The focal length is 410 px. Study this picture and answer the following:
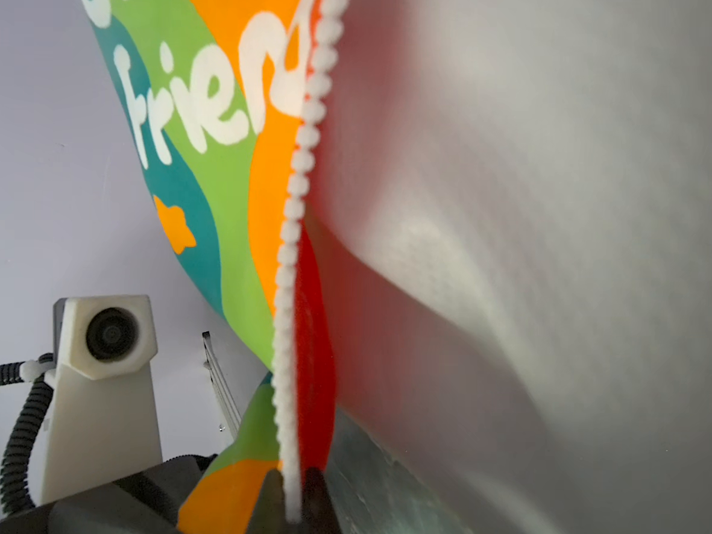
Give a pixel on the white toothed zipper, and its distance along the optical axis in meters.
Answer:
(297, 174), 0.076 meters

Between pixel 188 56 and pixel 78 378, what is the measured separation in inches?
5.18

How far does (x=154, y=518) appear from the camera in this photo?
0.364 feet

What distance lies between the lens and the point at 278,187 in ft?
0.275

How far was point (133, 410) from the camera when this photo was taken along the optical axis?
169mm

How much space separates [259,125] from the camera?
86mm

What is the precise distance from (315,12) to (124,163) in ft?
1.689

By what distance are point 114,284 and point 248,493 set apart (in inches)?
20.04

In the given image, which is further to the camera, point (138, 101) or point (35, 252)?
point (35, 252)

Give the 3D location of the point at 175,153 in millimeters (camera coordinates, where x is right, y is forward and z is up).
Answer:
(-60, 125, 35)

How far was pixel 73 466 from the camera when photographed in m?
0.149

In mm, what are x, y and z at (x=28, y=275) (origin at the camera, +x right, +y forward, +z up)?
(-415, 454, -10)

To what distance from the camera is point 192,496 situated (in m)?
0.116

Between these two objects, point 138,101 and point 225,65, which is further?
point 138,101

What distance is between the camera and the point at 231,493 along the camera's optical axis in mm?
104

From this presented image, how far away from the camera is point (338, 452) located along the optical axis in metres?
0.173

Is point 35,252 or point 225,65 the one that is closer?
point 225,65
